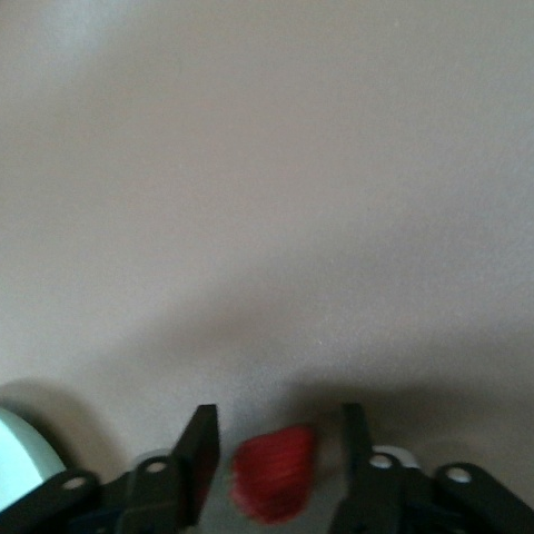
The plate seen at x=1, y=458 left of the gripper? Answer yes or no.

yes

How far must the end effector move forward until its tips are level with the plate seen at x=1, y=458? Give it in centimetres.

6.2 centimetres

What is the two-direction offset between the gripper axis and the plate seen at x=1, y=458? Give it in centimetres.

left 15.3 centimetres; down 5.0 centimetres

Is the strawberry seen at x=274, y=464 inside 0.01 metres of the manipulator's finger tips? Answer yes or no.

no

